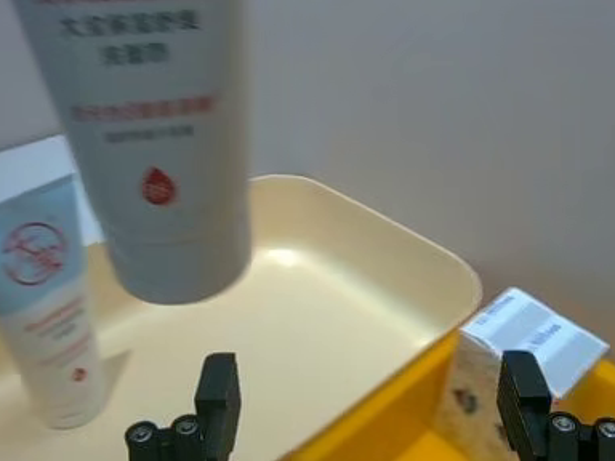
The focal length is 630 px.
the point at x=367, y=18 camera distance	46 centimeters
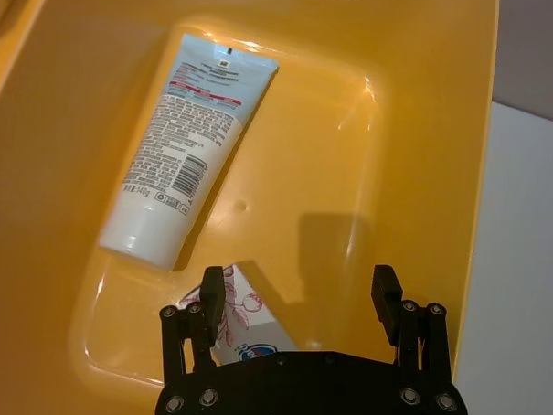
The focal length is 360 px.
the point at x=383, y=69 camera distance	28 centimeters
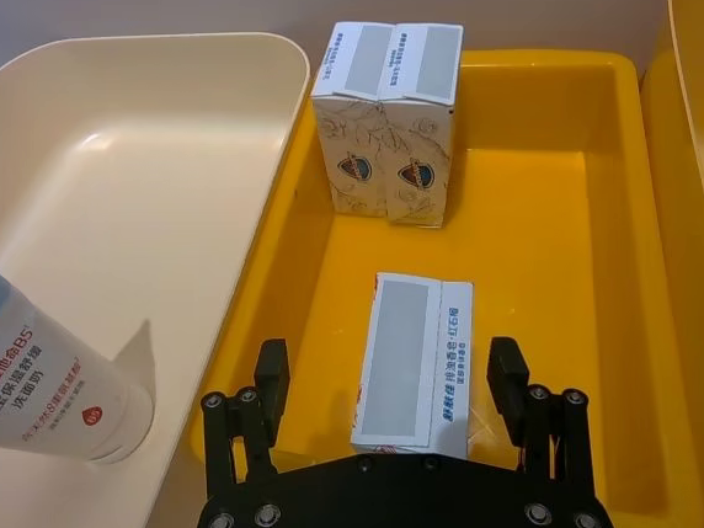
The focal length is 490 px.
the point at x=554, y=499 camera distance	11 centimeters
